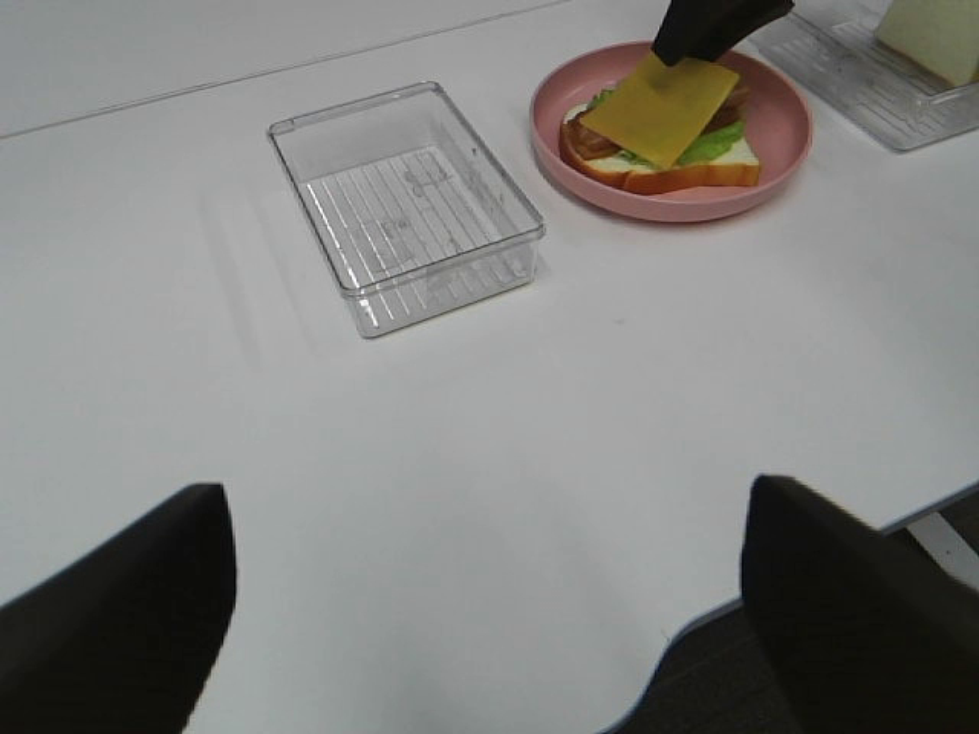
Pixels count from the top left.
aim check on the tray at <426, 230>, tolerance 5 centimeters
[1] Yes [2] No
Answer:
[2] No
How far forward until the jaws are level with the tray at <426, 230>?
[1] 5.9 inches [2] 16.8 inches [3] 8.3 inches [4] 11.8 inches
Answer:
[2] 16.8 inches
